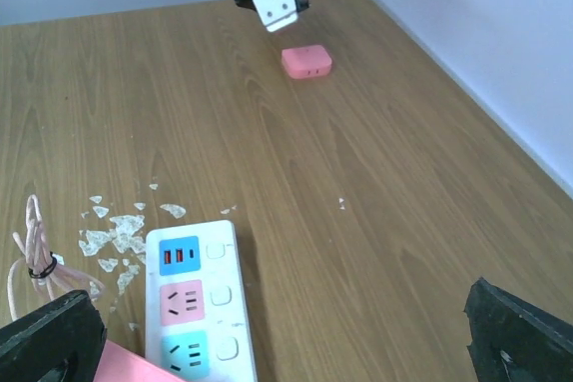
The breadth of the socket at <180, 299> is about 3 centimeters.
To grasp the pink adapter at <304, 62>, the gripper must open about 7 centimeters.
